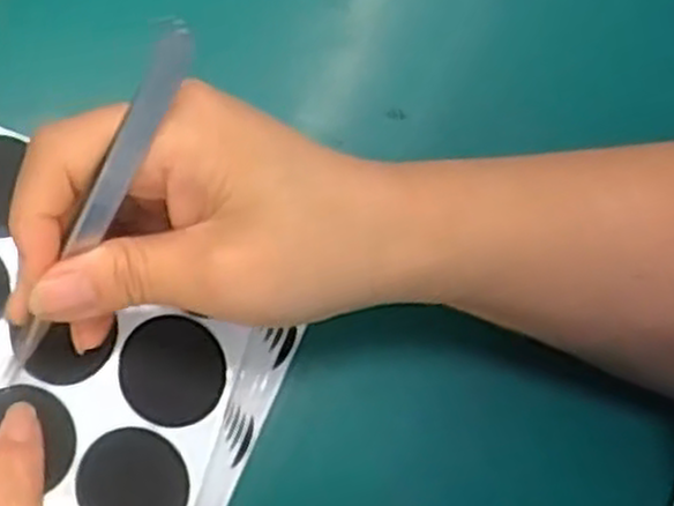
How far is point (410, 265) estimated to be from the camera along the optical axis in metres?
0.27

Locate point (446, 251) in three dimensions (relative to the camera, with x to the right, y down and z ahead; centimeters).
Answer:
(2.9, -0.1, 27.4)

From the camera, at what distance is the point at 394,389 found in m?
0.34

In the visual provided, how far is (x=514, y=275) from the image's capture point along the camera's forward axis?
29.3cm

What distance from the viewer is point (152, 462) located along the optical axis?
0.933ft

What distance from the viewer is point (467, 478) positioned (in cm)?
34.5

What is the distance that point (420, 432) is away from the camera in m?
0.34

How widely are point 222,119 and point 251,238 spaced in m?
0.03

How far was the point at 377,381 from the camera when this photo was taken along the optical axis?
335 mm

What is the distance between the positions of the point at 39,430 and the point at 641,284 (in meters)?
0.19

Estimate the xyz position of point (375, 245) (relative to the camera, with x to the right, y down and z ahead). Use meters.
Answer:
(0.009, -0.002, 0.263)

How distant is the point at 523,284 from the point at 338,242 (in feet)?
0.22

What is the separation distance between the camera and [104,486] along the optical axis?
0.919ft

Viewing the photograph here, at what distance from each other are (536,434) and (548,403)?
12mm

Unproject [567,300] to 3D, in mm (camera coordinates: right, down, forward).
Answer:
(65, 13, 297)

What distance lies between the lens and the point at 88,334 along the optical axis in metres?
0.27
